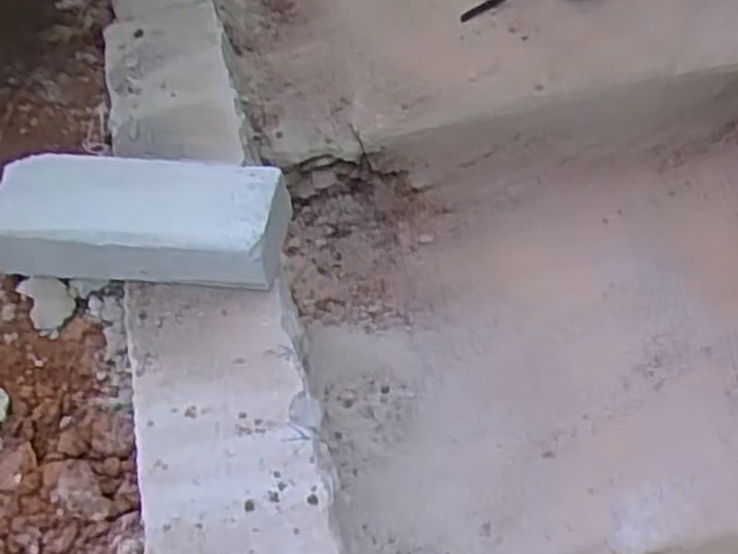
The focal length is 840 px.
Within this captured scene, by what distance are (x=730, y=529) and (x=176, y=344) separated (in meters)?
0.486

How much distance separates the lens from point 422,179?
910mm

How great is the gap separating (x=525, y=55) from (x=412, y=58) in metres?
0.121

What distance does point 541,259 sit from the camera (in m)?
0.879

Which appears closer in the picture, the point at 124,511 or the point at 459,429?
the point at 124,511

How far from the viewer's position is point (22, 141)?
2.297ft

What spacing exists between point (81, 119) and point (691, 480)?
1.978 feet

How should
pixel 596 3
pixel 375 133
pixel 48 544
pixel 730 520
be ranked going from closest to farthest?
1. pixel 48 544
2. pixel 730 520
3. pixel 375 133
4. pixel 596 3

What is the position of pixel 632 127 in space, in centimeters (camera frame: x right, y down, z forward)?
(29.2, -16.5, 92.3)

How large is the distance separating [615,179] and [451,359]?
0.298m

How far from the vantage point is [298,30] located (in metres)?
0.946

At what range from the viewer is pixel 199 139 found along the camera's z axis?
2.194ft

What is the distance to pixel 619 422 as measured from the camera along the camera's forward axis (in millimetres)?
758

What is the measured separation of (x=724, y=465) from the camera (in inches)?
28.62

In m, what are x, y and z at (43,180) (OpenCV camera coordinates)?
(-0.222, -0.065, 0.587)

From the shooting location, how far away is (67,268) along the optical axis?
22.92 inches

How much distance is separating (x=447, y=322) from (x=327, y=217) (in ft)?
0.594

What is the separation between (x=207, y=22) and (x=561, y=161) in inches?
15.92

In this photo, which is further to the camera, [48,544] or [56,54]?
[56,54]

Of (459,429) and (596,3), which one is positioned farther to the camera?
(596,3)

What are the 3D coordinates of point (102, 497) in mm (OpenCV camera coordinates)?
(-159, 132, 513)

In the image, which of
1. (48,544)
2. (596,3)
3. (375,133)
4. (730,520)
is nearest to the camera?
(48,544)

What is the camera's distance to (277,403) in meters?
0.524
